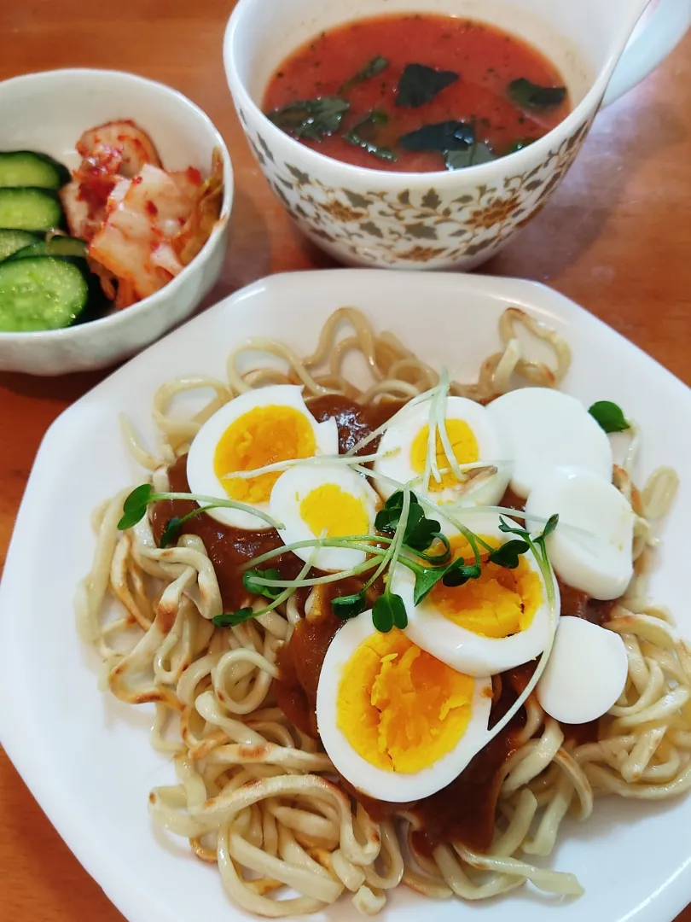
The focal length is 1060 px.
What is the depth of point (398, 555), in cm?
28.3
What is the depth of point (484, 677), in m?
0.281
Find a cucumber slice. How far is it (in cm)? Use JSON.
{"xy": [53, 248], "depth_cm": 35.3}
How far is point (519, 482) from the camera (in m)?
0.308
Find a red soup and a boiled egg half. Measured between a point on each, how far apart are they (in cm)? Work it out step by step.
Red soup: pixel (415, 94), depth ≈ 33.5 cm
Boiled egg half: pixel (396, 714), depth ≈ 27.4 cm
Offset in the image plane ≈ 18.1 cm
Depth offset = 33.5 − 27.4 = 6.1 cm
Total distance = √(offset in the image plane² + depth offset²) = √(18.1² + 6.1²) = 19.1 cm
